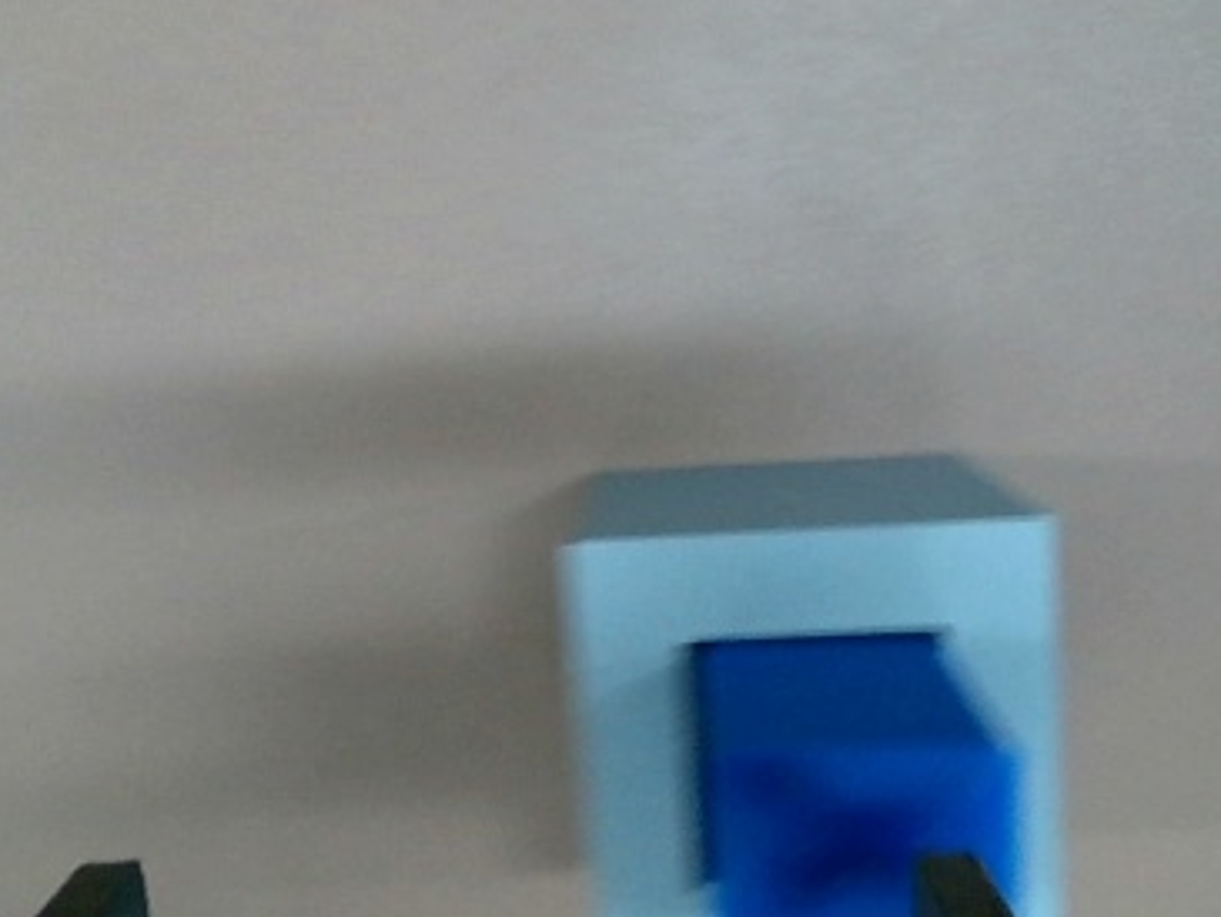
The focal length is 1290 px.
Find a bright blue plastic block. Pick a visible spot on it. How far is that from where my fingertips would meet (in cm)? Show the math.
Where the fingertips would meet: pixel (543, 846), depth ≈ 15.5 cm
Bright blue plastic block: pixel (851, 761), depth ≈ 18.8 cm
Forward = object depth − fingertip depth = 18.8 − 15.5 = 3.3 cm
Right of the fingertips ≈ 4.3 cm
Down from the fingertips ≈ -0.1 cm
Total distance = √(forward² + right² + down²) = √(3.3² + 4.3² + (-0.1)²) = 5.4 cm
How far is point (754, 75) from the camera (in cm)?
31.1
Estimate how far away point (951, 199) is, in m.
0.31
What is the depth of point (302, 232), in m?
0.32
